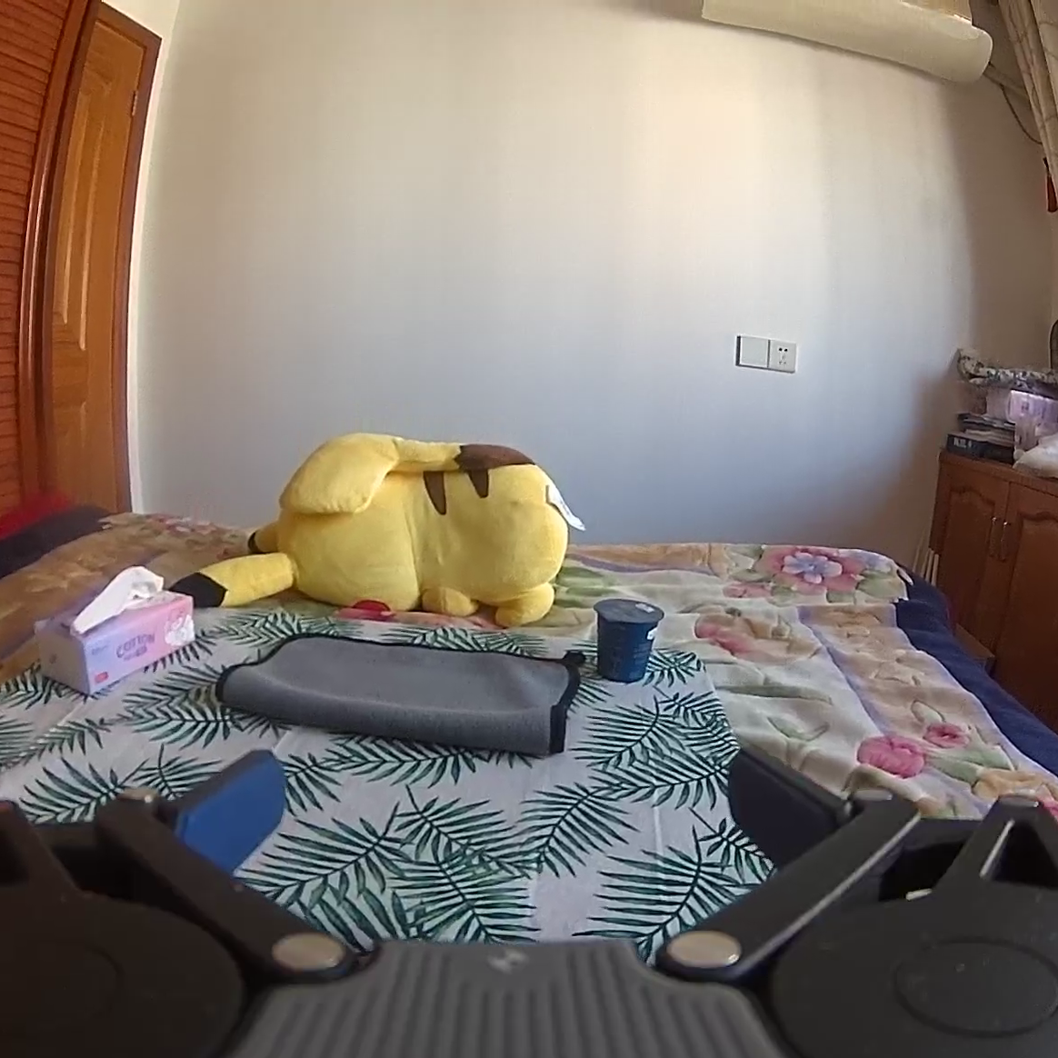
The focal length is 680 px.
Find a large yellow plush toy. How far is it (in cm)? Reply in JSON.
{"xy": [397, 523], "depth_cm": 81.6}
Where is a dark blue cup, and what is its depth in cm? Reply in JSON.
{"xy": [624, 621], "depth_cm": 60.9}
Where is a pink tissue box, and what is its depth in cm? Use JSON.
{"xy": [89, 662], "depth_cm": 50.5}
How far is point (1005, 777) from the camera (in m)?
0.477
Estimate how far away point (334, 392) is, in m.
1.777
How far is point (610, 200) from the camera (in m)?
1.540
